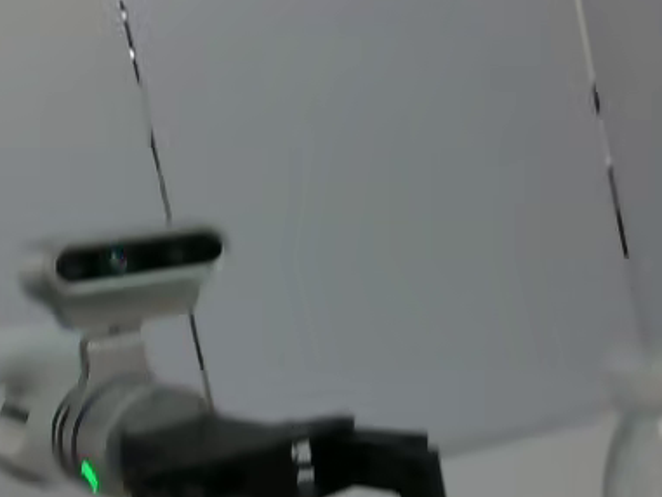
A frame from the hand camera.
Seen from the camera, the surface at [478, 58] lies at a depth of 0.944 m.
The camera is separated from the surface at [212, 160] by 0.895 m.
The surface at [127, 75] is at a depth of 0.872 m.
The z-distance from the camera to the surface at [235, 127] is 0.898 m.
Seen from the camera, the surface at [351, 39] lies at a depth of 0.917 m.
